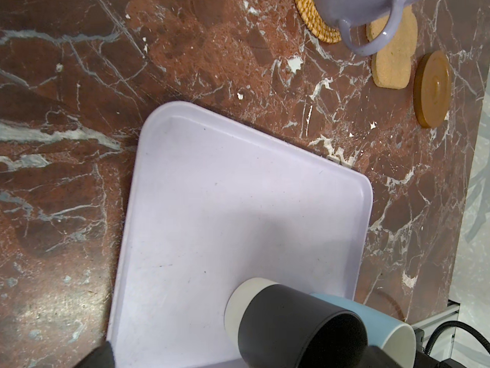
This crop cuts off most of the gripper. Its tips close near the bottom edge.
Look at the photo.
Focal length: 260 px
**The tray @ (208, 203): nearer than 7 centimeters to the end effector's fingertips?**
No.

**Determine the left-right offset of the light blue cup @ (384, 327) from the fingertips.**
Looks like 13.7 centimeters to the right.

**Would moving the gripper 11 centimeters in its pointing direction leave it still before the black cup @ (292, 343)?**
No.

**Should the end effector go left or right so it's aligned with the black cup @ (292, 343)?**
The black cup @ (292, 343)? right.

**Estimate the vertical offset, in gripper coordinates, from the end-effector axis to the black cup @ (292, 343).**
Move 6.8 centimeters down.

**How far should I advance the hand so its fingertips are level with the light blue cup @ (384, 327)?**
I'd say 10.5 centimeters.

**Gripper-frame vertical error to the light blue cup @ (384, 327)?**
The gripper should go 10.5 centimeters down.

